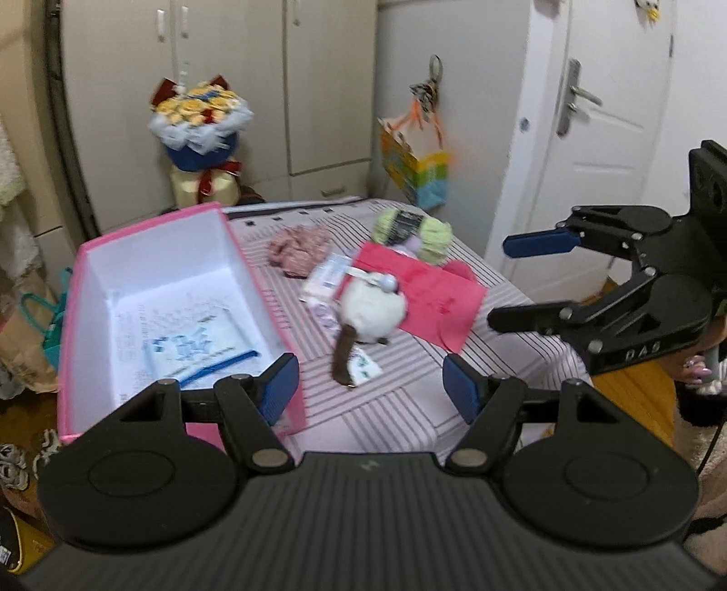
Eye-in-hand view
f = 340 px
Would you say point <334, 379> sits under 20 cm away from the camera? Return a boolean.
false
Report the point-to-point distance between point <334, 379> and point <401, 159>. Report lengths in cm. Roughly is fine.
76 cm
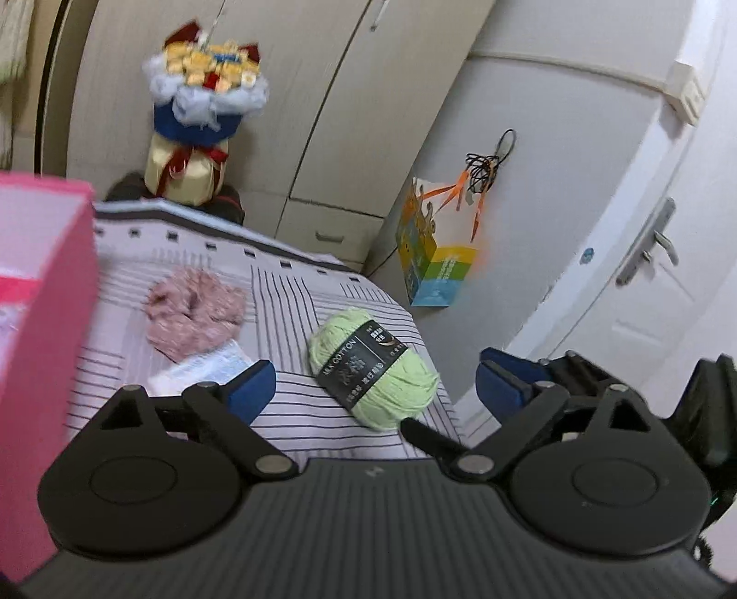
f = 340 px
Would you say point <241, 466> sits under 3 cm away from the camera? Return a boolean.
false
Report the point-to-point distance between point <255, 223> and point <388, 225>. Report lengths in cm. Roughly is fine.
45 cm
